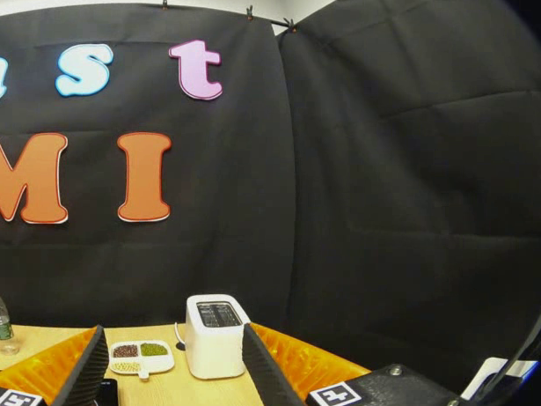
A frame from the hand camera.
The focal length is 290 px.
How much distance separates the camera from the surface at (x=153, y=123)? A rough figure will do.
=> Approximately 84 cm
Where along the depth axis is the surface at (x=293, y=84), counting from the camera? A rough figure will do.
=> Approximately 112 cm
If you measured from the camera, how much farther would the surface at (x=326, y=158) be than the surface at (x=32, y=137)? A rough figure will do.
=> Approximately 38 cm
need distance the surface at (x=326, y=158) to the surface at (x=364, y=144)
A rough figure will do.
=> Approximately 17 cm
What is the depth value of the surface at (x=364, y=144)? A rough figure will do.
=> Approximately 86 cm
